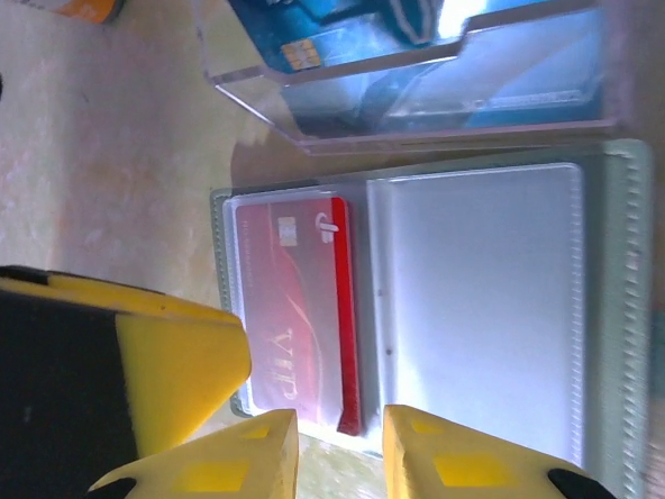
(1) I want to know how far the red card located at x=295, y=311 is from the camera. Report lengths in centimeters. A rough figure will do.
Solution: 17 cm.
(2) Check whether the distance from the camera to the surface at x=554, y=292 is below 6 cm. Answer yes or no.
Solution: No.
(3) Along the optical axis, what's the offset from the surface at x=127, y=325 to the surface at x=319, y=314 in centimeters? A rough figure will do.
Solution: 7 cm.
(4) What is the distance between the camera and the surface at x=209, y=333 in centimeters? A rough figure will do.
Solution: 11 cm.
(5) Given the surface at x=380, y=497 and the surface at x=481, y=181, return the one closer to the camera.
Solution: The surface at x=481, y=181.
